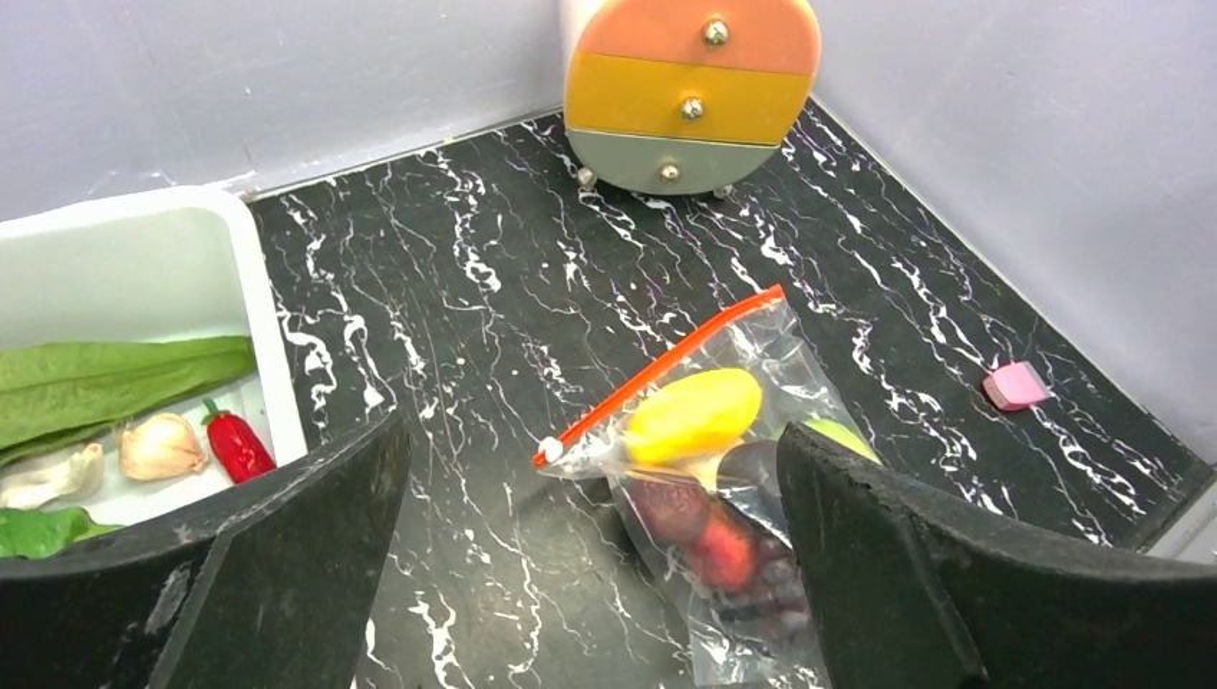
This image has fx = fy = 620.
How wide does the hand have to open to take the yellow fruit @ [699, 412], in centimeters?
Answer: ~6.0 centimeters.
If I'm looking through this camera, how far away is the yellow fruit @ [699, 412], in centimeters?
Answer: ~47.3 centimeters.
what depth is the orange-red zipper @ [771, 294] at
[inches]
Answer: ~21.0 inches.
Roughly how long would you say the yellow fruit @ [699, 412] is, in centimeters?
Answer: ~11.1 centimeters.
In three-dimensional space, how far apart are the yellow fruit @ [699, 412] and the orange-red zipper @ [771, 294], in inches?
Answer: ~5.2 inches.
